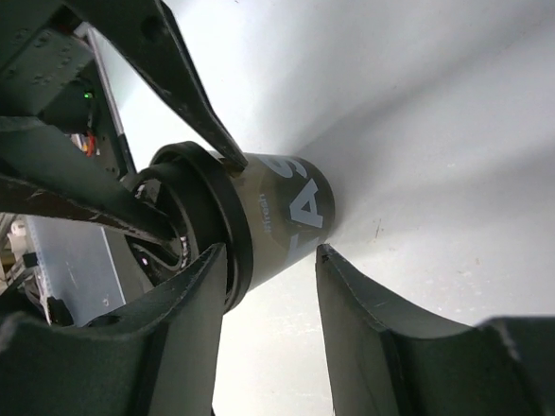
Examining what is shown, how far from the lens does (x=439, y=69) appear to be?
18.5 centimetres

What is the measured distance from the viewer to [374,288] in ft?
0.32

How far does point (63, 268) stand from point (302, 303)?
1.785ft

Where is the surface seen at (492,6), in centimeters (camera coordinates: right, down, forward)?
(9.7, -9.1, 16.6)

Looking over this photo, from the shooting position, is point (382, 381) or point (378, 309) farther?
point (378, 309)

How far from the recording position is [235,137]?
0.29m

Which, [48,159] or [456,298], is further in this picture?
[456,298]

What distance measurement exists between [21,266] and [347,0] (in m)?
0.86

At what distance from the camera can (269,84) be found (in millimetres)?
262

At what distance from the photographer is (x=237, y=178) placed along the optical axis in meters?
0.17

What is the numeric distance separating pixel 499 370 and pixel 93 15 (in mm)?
117

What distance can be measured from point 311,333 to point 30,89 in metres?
0.23

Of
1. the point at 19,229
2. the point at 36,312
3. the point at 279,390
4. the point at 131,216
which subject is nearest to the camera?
the point at 131,216

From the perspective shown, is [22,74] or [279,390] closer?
[22,74]

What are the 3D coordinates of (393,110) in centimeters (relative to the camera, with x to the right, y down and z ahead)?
(6.4, -5.4, 20.5)

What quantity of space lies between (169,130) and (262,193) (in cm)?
20.9

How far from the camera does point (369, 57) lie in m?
0.21

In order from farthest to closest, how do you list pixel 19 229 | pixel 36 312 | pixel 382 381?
pixel 36 312 > pixel 19 229 > pixel 382 381

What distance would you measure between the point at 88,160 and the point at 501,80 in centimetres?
19.4

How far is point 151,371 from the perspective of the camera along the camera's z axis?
6.0 centimetres

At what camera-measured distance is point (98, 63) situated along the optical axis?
0.42 m

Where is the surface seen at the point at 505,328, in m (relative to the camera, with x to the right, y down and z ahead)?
(0.021, 0.011, 0.034)

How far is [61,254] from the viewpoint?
636mm
